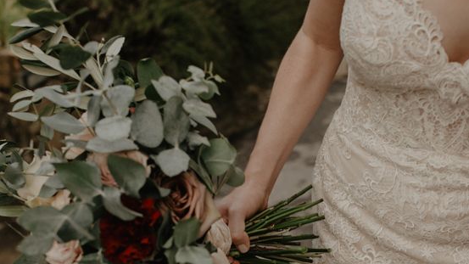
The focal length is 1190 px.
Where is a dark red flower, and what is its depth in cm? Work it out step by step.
Position in the image: (131, 233)
Opposite edges: (109, 261), (154, 199)
Span in pixels = √((154 − 109)² + (261 − 199)²) = 77 px
Real span ≈ 10.0 cm
Distance from the camera = focal length × real span / span in pixels = 1190 × 10.0 / 77 = 154.5 cm
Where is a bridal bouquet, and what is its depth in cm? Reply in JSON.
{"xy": [105, 231], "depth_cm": 155.7}
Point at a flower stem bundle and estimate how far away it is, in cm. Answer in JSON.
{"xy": [280, 249], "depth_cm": 191.3}
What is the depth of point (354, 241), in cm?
193.2
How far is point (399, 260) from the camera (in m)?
1.904
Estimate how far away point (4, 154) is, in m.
1.730
